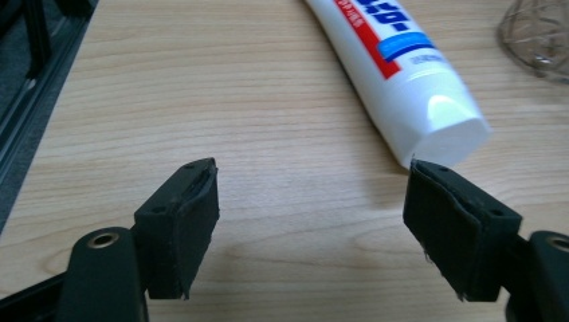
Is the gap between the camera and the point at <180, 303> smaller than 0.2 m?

Yes

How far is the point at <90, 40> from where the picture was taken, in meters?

Around 0.174 m

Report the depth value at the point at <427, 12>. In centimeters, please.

Around 20.9 cm

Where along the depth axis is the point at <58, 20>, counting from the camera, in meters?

Around 1.142 m

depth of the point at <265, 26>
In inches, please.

Around 7.5 in

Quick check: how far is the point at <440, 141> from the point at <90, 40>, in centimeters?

Around 19.9 cm

